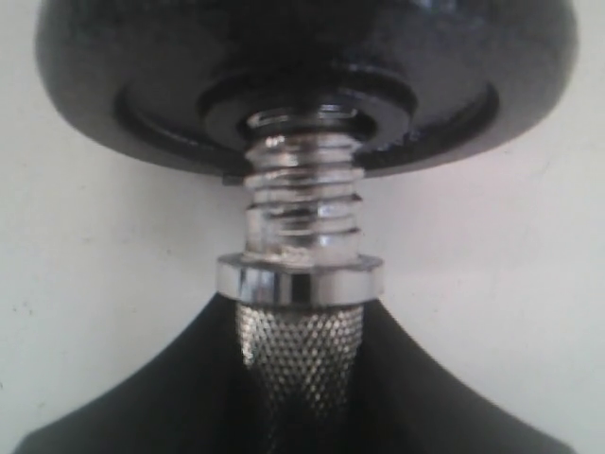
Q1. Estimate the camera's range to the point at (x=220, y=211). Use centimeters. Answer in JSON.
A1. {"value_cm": 15.4}

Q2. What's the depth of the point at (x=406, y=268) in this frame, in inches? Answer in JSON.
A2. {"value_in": 6.4}

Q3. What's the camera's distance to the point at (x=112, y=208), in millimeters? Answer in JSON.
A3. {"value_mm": 147}

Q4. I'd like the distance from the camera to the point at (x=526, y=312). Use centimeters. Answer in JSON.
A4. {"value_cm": 17.0}

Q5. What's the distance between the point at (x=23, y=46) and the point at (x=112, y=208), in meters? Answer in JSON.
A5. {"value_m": 0.059}

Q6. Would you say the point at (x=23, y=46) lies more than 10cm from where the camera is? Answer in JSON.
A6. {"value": true}

